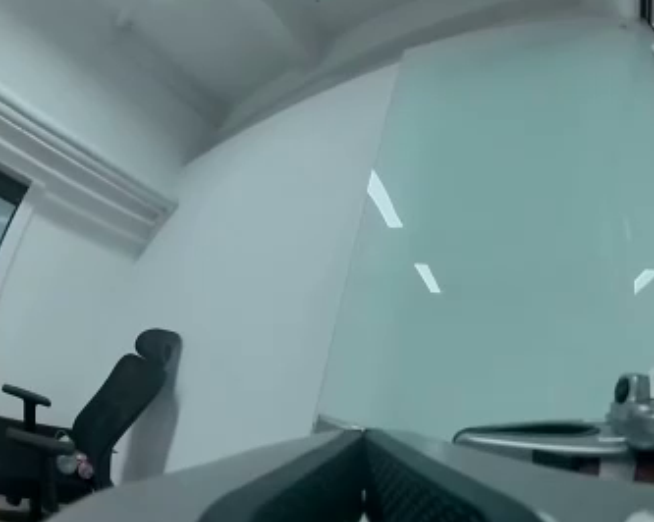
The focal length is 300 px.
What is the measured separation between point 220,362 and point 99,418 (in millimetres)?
697

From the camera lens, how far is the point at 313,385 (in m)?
0.742

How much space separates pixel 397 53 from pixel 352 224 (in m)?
1.222

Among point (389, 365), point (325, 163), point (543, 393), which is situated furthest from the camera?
point (325, 163)

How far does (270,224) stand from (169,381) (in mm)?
850

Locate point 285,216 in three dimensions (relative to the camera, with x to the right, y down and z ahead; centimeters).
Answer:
(-16.2, -17.3, 115.8)

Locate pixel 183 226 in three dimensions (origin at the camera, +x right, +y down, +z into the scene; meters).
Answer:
(-0.940, -0.233, 1.879)

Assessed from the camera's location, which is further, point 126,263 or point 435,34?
point 126,263

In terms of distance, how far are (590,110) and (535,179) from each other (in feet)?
0.813

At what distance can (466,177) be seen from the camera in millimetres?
613

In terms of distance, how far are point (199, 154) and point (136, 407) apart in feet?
7.619

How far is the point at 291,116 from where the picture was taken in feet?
5.180

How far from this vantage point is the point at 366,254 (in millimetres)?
684

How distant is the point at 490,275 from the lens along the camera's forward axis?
0.493m

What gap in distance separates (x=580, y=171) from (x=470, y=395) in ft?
1.614

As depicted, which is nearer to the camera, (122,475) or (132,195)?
(122,475)

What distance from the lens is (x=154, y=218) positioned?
2366mm

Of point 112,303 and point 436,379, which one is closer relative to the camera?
point 436,379

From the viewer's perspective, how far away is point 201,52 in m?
2.260

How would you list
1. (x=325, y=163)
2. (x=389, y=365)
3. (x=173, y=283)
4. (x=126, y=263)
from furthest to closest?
(x=126, y=263) → (x=173, y=283) → (x=325, y=163) → (x=389, y=365)

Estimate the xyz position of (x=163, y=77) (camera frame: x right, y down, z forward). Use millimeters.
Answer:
(-1493, -1669, 2354)

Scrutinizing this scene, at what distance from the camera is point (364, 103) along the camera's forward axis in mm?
1198

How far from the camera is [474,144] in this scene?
0.637 metres
